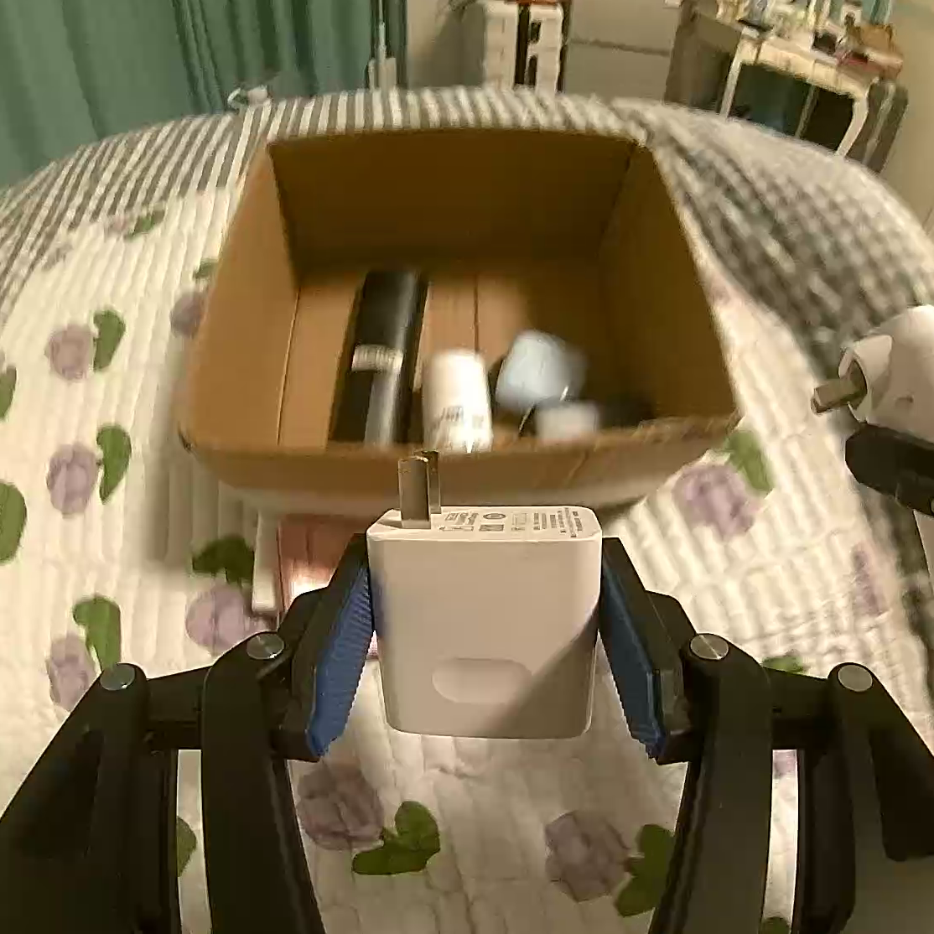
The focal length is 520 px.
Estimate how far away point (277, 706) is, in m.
0.067
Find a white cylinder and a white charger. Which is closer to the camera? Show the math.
White cylinder: pixel (455, 398), depth ~ 26.7 cm
White charger: pixel (484, 595), depth ~ 9.9 cm
Comparison: 9.9 < 26.7
Closer to the camera: white charger
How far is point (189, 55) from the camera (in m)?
1.427
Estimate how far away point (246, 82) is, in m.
1.640
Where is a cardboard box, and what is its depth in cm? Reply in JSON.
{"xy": [553, 231], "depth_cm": 32.6}
